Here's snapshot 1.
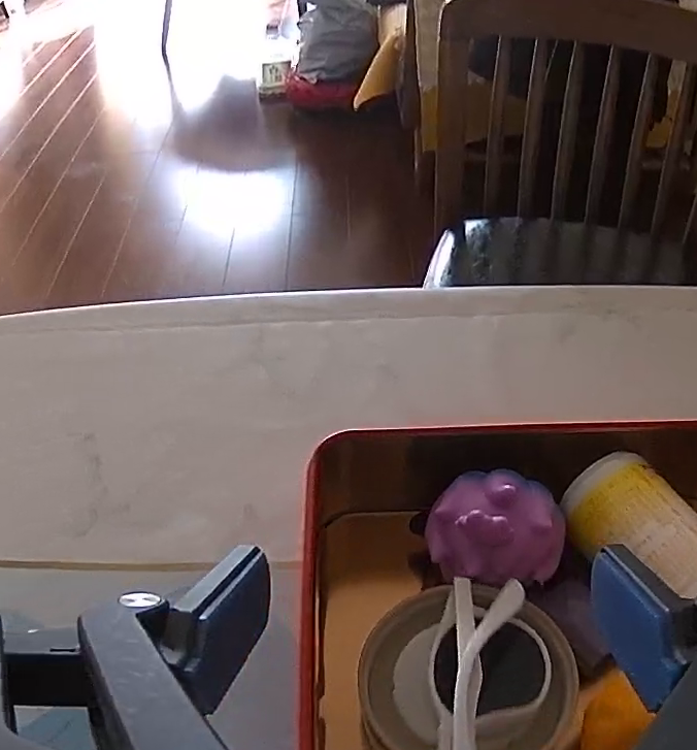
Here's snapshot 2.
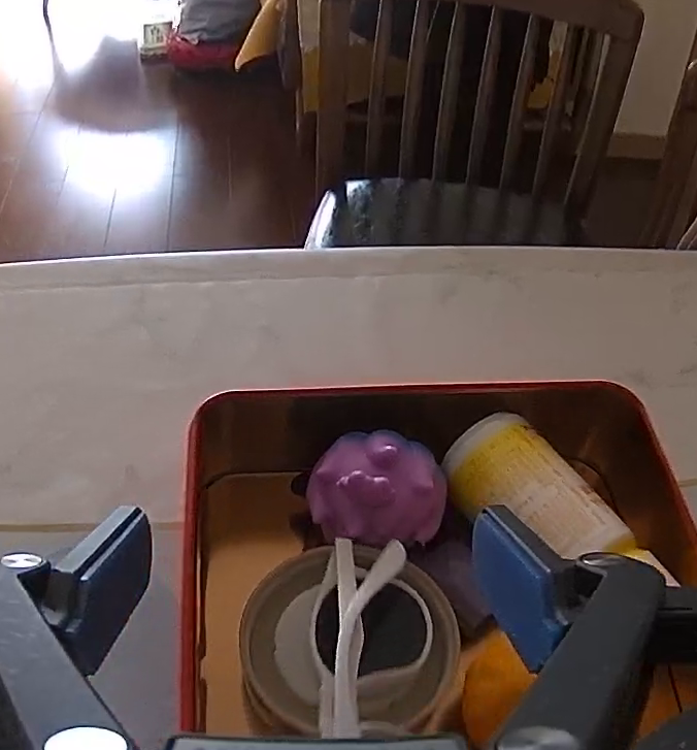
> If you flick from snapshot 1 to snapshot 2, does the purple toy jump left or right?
left
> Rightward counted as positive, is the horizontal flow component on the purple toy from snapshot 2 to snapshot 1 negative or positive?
positive
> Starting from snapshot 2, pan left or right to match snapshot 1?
left
